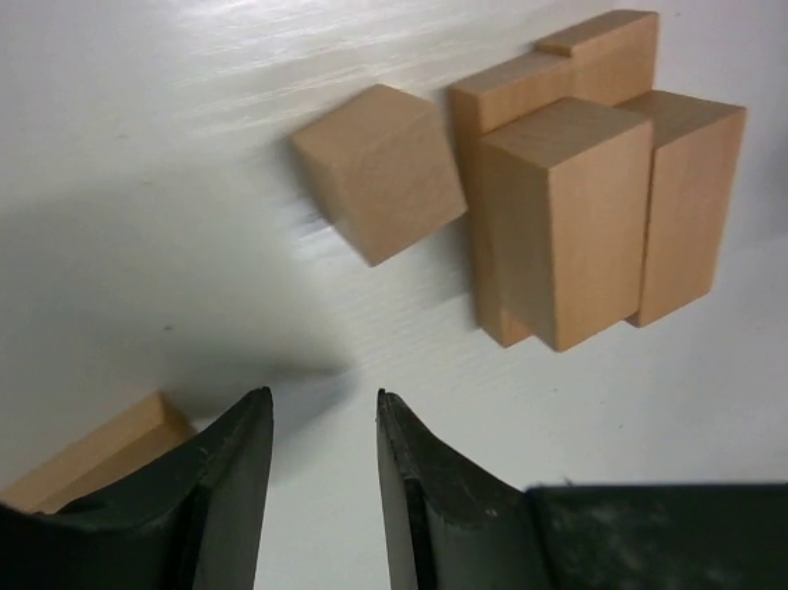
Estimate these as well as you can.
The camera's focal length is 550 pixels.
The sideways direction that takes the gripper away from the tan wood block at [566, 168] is left.
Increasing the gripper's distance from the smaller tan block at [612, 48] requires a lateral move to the left.
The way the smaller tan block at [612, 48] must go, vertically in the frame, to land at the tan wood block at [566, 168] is down.
